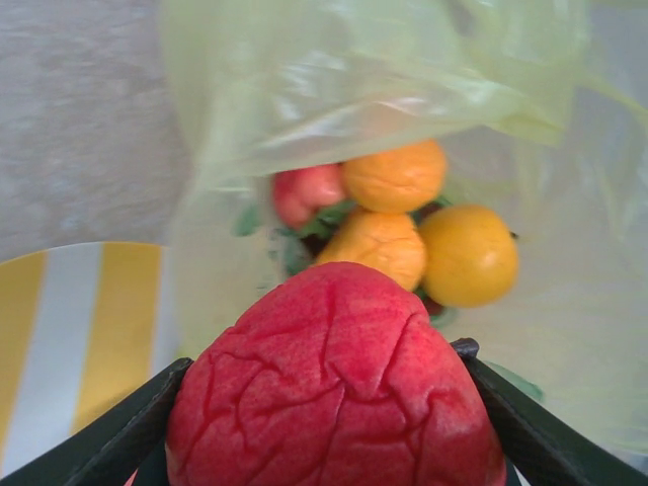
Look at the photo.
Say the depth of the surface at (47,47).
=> roughly 30.2 cm
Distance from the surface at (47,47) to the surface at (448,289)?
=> roughly 35.4 cm
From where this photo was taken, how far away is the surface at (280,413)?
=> roughly 6.6 cm
